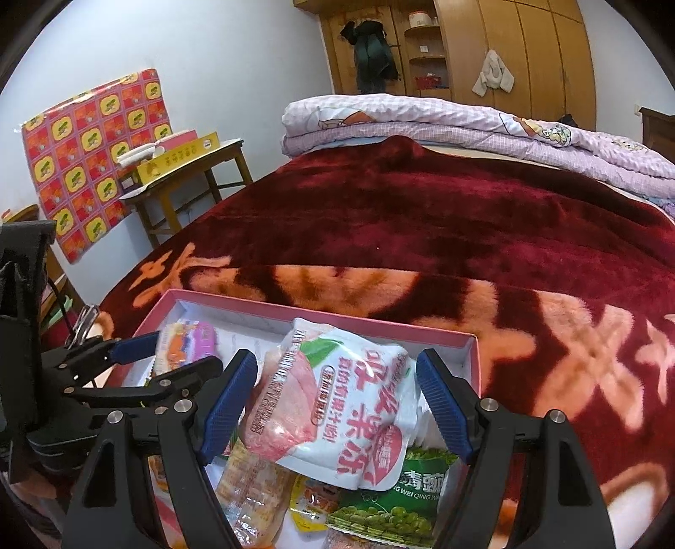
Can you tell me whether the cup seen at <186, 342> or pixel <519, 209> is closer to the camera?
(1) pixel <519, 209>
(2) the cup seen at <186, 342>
(2)

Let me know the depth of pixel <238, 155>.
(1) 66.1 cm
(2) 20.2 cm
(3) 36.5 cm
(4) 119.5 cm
(4)

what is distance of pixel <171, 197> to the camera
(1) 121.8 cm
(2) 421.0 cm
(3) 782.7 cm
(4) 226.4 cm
(1)

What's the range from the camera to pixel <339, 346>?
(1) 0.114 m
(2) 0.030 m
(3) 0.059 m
(1)

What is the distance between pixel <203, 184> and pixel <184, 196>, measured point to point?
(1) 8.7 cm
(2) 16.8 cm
(2)

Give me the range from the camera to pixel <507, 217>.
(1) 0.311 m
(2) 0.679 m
(1)

